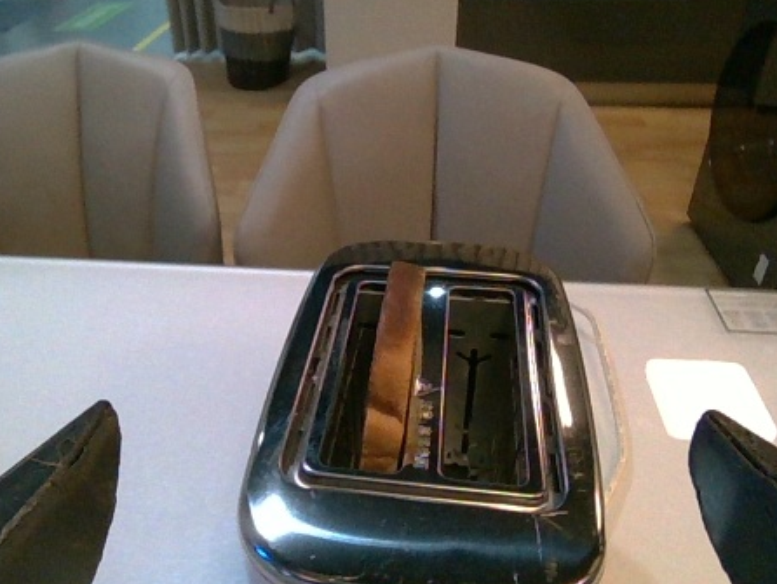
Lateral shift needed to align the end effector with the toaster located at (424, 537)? 22 mm right
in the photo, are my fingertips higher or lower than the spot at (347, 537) higher
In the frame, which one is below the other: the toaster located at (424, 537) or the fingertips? the toaster located at (424, 537)
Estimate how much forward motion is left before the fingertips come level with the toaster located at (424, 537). 103 mm
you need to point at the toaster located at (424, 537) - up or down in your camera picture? down
